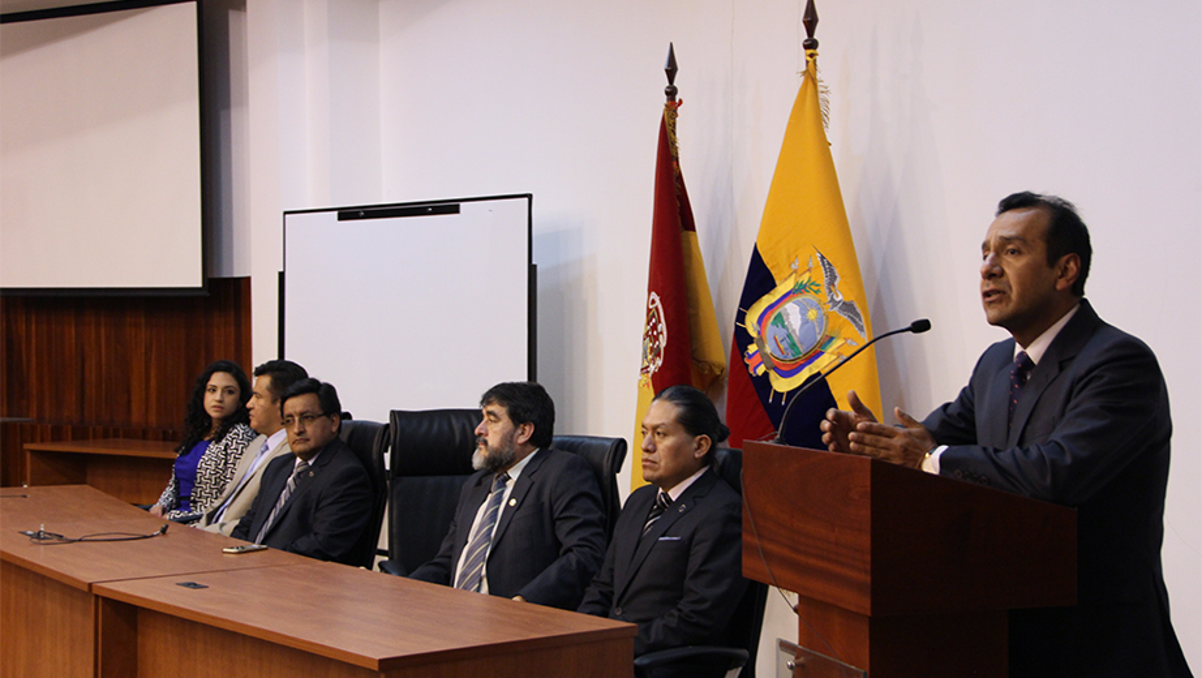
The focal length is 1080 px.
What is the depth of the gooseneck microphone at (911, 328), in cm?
200.6
